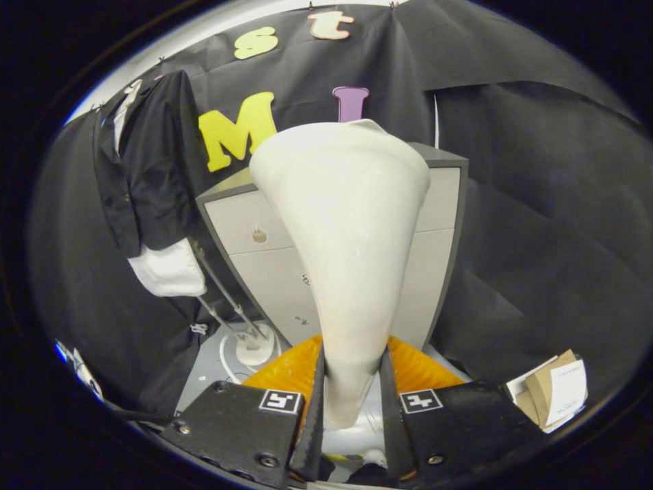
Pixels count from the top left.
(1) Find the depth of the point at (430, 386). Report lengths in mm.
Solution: 67 millimetres
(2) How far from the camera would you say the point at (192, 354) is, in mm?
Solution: 259 millimetres
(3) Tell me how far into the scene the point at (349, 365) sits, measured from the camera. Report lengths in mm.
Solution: 93 millimetres
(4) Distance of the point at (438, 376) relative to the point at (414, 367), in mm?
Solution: 14 millimetres
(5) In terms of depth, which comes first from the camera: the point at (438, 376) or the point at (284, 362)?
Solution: the point at (438, 376)
